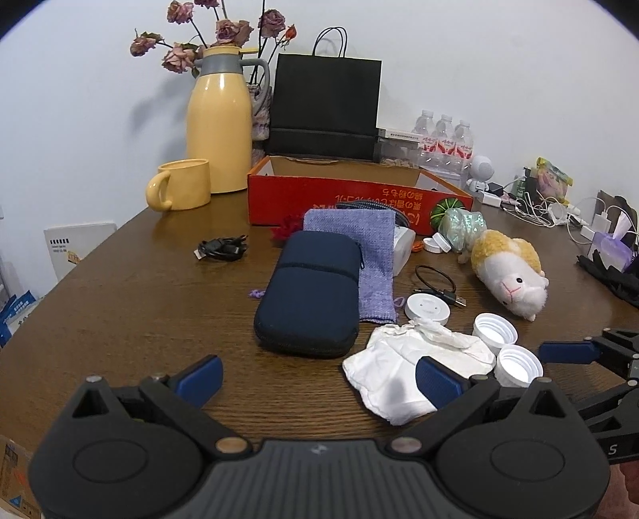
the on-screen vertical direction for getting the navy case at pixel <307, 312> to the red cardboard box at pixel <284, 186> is up
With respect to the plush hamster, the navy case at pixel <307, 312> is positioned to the left in the frame.
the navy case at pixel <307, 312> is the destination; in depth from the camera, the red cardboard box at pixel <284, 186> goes closer
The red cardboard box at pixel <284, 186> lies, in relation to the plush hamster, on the left side of it in the image.
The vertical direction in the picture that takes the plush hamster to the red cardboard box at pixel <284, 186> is up.
